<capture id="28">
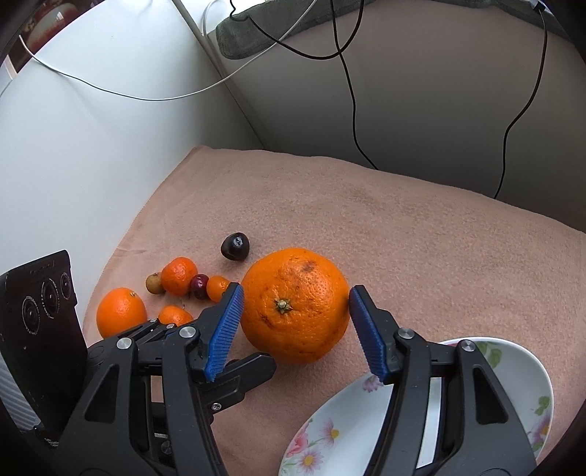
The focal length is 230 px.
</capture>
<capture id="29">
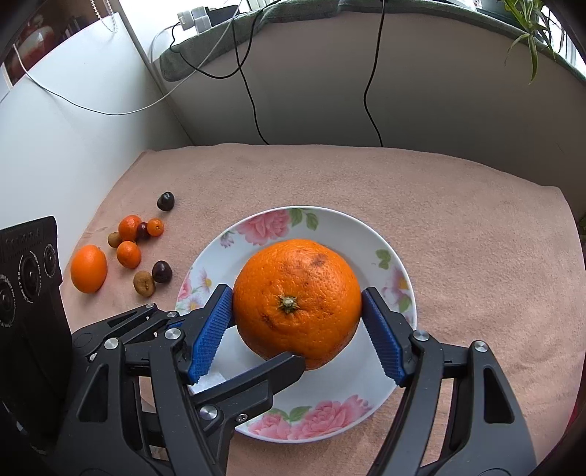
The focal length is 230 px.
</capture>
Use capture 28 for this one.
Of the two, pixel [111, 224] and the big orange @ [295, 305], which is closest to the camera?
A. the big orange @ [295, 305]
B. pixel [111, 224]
A
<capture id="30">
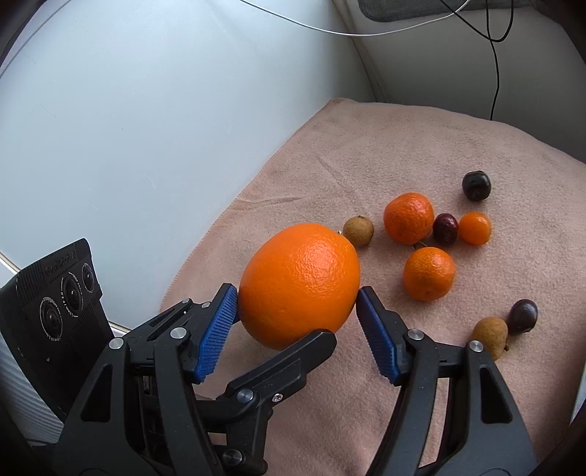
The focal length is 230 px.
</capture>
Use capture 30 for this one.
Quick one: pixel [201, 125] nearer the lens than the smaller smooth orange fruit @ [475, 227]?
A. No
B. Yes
A
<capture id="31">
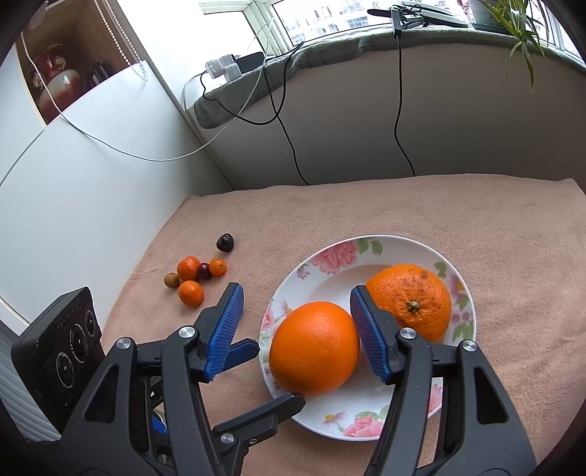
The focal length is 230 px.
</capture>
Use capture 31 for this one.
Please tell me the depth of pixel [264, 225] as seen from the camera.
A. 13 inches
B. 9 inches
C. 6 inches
A
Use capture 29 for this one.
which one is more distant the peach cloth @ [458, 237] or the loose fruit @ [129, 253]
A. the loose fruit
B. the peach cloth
A
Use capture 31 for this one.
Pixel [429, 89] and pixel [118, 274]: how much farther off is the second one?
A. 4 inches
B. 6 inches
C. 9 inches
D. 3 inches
A
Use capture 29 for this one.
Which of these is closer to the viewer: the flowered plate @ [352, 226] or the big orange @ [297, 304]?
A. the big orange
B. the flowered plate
A
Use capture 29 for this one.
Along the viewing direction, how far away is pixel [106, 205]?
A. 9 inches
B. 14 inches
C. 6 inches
B
